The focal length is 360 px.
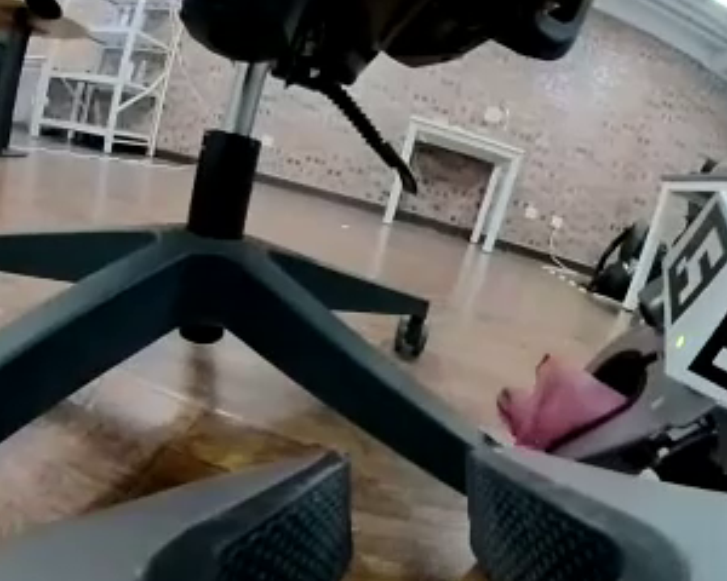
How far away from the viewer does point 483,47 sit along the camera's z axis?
263.6 centimetres

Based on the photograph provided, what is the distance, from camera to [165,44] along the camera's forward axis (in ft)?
9.173

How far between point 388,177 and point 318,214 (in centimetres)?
119.6

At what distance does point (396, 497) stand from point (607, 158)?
11.635 ft

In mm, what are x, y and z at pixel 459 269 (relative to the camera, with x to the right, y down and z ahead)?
(402, -87, 1504)

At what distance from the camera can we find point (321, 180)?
9.998 feet

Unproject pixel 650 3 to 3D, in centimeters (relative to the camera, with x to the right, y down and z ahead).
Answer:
(264.9, -273.7, 227.3)

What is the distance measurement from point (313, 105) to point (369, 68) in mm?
557

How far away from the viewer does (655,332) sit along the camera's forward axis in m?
0.198

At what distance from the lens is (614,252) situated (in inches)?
88.89

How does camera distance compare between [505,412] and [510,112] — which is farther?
[510,112]

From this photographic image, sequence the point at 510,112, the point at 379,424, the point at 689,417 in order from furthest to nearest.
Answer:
the point at 510,112, the point at 379,424, the point at 689,417

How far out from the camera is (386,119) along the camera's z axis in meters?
2.865

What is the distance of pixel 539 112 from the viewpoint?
2732mm

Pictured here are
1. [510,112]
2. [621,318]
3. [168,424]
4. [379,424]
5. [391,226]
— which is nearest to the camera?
[379,424]

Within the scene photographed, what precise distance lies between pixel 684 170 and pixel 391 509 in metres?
4.131

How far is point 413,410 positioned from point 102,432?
26.6cm

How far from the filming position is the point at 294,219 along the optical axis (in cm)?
164.8

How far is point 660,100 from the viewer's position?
2.568m

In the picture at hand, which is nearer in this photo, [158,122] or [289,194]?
[289,194]

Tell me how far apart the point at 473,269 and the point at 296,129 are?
214.2 centimetres

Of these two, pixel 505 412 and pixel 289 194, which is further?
pixel 289 194

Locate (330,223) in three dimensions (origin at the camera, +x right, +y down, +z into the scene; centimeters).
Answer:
(-16.6, -33.3, 181.7)
